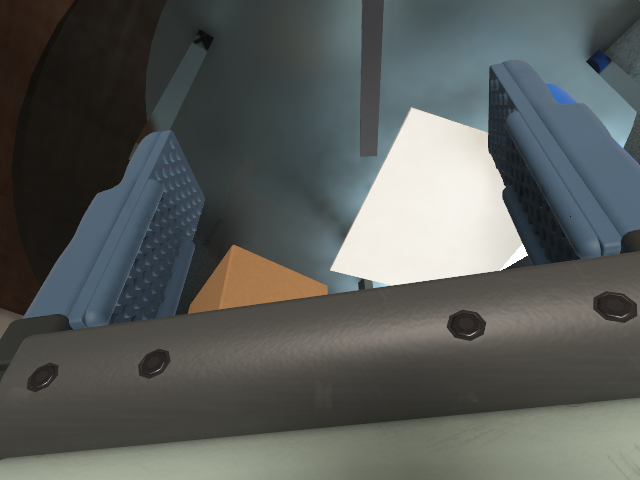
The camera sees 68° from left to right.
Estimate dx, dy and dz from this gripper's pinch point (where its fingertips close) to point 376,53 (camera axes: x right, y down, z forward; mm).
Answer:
(42, -119, 237)

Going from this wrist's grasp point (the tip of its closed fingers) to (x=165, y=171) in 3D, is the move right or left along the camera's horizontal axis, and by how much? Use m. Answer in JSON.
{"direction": "left", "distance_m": 0.048}

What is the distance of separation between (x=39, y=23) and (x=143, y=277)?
4.072 feet

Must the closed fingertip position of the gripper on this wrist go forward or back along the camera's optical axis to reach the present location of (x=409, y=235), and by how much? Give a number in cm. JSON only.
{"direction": "forward", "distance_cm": 38.0}

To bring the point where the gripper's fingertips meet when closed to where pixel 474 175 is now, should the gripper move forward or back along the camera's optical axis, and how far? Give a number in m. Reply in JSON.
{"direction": "forward", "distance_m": 0.325}

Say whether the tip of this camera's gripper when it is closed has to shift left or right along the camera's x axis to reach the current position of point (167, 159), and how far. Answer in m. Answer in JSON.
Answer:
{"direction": "left", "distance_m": 0.048}

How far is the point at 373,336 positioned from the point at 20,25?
1334 mm

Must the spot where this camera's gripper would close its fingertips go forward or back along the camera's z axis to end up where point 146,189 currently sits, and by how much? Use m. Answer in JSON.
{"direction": "back", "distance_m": 0.025}

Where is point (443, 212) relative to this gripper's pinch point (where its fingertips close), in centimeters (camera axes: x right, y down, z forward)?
(12.7, 0.3, 35.7)

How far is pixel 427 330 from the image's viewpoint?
6.2cm

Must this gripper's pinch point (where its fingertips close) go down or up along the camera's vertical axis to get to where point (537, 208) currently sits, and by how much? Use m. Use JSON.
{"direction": "down", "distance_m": 0.025}

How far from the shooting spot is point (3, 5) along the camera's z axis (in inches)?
41.74

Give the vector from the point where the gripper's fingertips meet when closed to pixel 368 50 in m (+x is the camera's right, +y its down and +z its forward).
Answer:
(0.035, -0.121, 0.235)

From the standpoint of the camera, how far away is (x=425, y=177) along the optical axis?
0.477 m

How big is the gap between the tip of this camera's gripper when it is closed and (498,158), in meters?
0.050

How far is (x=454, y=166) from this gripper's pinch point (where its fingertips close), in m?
0.345

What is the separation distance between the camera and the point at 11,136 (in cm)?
128.4

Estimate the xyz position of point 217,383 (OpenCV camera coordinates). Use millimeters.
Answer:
(-14, 19, 63)

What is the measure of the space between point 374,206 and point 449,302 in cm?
44.2

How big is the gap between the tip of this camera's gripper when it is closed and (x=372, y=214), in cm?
36.4
